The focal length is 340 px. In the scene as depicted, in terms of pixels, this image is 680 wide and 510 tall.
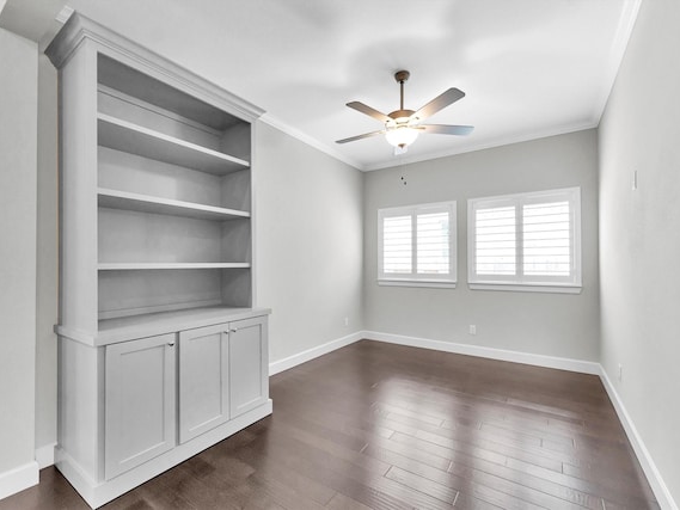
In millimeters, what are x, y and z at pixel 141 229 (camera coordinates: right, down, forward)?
(-1523, -192, 2624)

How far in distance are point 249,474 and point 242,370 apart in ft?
2.51

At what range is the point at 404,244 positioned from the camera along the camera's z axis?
5.21 meters

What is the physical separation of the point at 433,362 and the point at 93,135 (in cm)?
402

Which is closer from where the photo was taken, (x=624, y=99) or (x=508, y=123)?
(x=624, y=99)

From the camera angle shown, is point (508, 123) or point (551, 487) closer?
point (551, 487)

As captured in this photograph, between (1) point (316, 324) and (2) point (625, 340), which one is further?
(1) point (316, 324)

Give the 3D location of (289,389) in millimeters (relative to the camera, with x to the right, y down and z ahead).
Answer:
(-504, 1360, 3434)

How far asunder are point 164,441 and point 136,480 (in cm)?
23

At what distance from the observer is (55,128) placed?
2.24 m

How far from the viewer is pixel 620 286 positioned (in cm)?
270

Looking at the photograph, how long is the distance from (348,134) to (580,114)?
2.55m

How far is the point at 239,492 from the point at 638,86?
11.2 feet

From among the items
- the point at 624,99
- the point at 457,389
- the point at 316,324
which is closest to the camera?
the point at 624,99

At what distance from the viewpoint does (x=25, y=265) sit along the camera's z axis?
2.02 metres

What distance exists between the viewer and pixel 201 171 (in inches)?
120

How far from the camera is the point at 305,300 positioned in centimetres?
436

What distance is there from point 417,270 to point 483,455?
3.03m

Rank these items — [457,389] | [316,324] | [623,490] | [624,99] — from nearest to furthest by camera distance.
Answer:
1. [623,490]
2. [624,99]
3. [457,389]
4. [316,324]

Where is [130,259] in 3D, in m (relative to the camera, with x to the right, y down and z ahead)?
(-1.56, 0.04, 2.55)

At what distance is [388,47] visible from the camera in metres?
2.54

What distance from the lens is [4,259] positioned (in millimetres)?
1941

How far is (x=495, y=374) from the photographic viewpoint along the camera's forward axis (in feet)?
12.6
